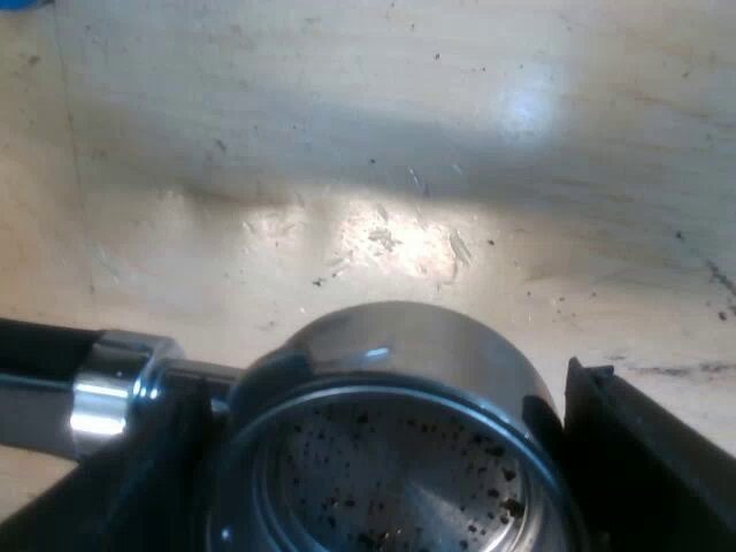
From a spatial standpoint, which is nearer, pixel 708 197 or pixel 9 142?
pixel 708 197

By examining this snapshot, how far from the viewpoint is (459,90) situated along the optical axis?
207 mm

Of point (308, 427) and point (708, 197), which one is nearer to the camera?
point (308, 427)

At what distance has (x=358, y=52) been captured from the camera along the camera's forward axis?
0.21 metres

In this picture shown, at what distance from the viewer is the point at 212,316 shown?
0.848 feet

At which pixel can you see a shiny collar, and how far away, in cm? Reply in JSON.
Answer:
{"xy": [110, 385], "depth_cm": 12.6}

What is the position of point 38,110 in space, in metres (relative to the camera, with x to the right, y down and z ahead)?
(-0.123, -0.064, 0.257)

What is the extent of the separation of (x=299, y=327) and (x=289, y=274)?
0.064 feet

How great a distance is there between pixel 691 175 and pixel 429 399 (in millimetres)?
131

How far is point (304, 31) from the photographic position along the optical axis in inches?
8.53

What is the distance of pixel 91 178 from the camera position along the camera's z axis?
258 mm

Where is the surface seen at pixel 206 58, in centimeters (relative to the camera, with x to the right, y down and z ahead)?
(-5.6, -7.5, 23.0)

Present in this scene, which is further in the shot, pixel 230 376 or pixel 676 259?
pixel 676 259

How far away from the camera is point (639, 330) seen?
0.690 feet

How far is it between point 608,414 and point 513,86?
0.424 feet

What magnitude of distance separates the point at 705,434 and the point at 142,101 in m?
0.21

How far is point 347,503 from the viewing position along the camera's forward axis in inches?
4.76

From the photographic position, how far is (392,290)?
9.15 inches

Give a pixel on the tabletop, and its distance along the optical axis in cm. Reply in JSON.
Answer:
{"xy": [380, 150], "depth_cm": 22.0}
